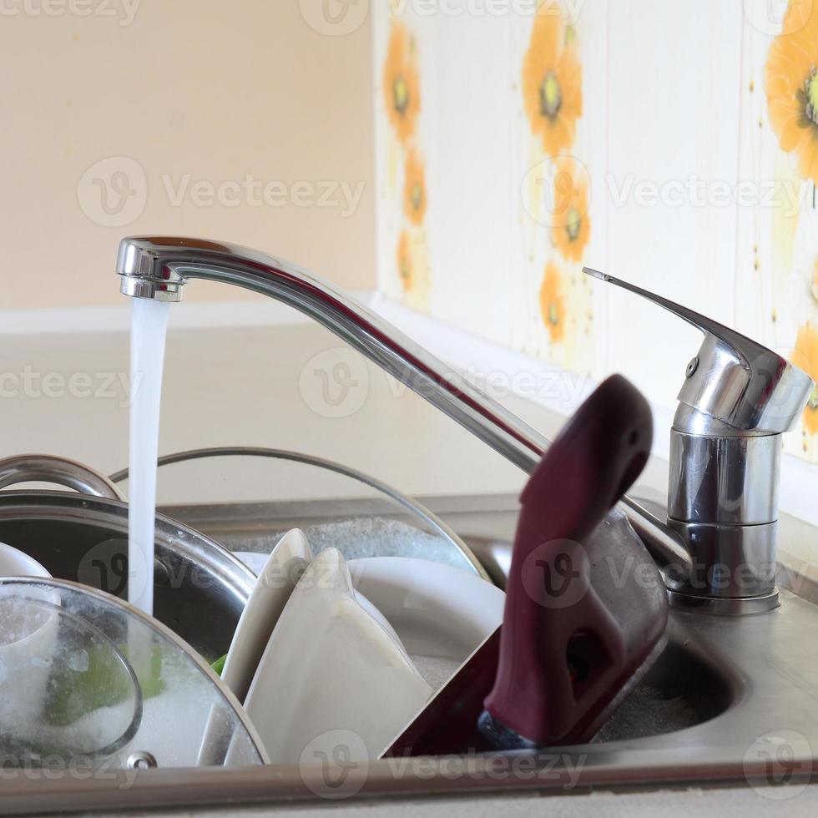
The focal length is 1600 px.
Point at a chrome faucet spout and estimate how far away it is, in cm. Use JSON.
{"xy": [367, 336], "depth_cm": 60.2}
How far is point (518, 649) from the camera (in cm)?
48.5
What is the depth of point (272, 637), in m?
0.553
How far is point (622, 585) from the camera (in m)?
0.543
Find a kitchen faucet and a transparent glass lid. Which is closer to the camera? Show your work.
Kitchen faucet: pixel (517, 436), depth ≈ 61.0 cm
Transparent glass lid: pixel (299, 502), depth ≈ 83.6 cm
Compare the depths: 61.0 < 83.6
Answer: kitchen faucet
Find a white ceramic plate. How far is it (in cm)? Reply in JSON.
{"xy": [331, 674], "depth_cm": 56.2}
